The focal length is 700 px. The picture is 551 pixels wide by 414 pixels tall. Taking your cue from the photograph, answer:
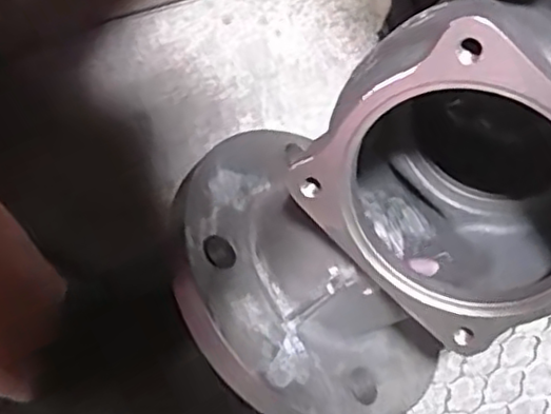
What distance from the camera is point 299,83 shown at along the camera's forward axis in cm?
58.0

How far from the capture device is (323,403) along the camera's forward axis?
361mm

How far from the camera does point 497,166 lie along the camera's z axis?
0.426 m

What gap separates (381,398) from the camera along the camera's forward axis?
1.261ft

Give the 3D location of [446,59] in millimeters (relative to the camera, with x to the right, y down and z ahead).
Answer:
(64, -55, 254)

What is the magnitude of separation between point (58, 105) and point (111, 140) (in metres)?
0.055

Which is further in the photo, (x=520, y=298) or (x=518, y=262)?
(x=518, y=262)

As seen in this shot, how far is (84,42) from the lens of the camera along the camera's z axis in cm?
62.2

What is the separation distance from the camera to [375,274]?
320mm

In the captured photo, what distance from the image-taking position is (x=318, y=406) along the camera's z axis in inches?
14.09

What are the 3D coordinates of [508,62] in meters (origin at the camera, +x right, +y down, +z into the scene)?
(0.086, -0.053, 0.246)

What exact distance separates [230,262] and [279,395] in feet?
0.231

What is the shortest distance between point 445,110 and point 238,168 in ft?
0.418

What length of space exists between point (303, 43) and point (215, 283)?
302 mm

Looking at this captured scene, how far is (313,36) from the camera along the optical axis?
604mm

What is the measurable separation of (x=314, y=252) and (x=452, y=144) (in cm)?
13.2

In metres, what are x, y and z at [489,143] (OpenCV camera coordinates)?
(0.131, -0.038, 0.418)

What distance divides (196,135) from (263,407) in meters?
0.272

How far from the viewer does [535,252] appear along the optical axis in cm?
34.5
